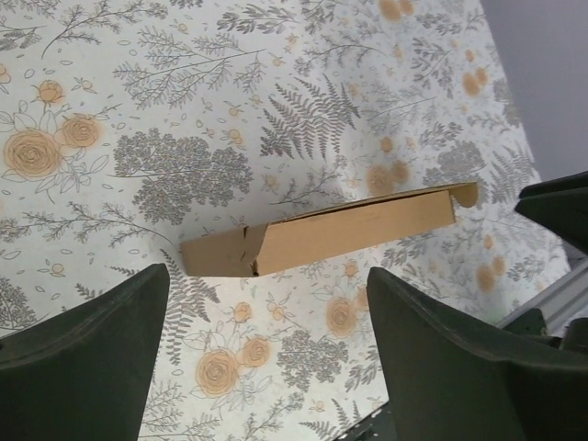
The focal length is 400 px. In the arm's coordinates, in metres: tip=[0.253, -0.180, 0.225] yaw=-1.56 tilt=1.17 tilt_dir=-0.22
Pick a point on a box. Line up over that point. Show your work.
Box: pixel (250, 252)
Where the gripper would land: (149, 300)
Error right in the image ≈ 0.028 m
Error up in the image ≈ 0.023 m
Image right, in the arm's axes = (cos(yaw), sin(yaw)) = (cos(-1.56), sin(-1.56)) = (0.011, -1.000)
Image up, in the arm's axes = (-sin(yaw), cos(yaw)) = (1.000, 0.011)
Move = error right * image right + error up * image up = 0.028 * (0.011, -1.000) + 0.023 * (1.000, 0.011) = (0.023, -0.028) m
Goal = tip + move = (0.253, -0.180) + (0.023, -0.028) = (0.276, -0.208) m
Length of the move = sqrt(0.023^2 + (-0.028)^2) = 0.036 m
Lined up before the move (within 0.02 m)? 0.036 >= 0.02, so no
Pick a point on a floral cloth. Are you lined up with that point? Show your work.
Floral cloth: pixel (109, 128)
Where the gripper would land: (149, 300)
Error right in the image ≈ -0.046 m
Error up in the image ≈ 0.146 m
Image right, in the arm's axes = (cos(yaw), sin(yaw)) = (cos(-1.56), sin(-1.56)) = (0.011, -1.000)
Image up, in the arm's axes = (-sin(yaw), cos(yaw)) = (1.000, 0.011)
Move = error right * image right + error up * image up = -0.046 * (0.011, -1.000) + 0.146 * (1.000, 0.011) = (0.145, 0.048) m
Goal = tip + move = (0.253, -0.180) + (0.145, 0.048) = (0.398, -0.132) m
Length of the move = sqrt(0.145^2 + 0.048^2) = 0.153 m
Lined up (within 0.02 m)? 0.153 >= 0.02, so no
